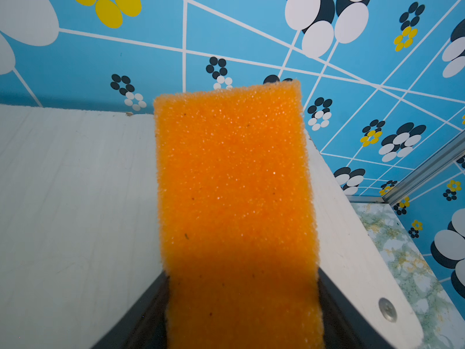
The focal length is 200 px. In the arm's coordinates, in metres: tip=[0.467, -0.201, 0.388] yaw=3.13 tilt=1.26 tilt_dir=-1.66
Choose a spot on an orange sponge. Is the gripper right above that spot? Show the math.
Orange sponge: pixel (234, 186)
Spot straight below the gripper: (228, 291)
Error right in the picture ≈ -0.012 m (as if seen from straight overhead; perspective puts the point's pixel right of the landing spot)
Error up in the picture ≈ 0.016 m
Picture right, in the arm's axes = (cos(yaw), sin(yaw)) = (cos(3.13), sin(3.13)) = (-1.000, 0.012)
Picture up, in the arm's axes = (-sin(yaw), cos(yaw)) = (-0.012, -1.000)
Move = error right · picture right + error up · picture up = -0.012 · (-1.000, 0.012) + 0.016 · (-0.012, -1.000) = (0.012, -0.016) m
Target = tip + move = (0.467, -0.201) + (0.012, -0.016) = (0.479, -0.217) m
Length of the move = √(0.012² + (-0.016)²) = 0.02000 m
Lined up (within 0.02 m)? 0.02000 ≥ 0.02, so no
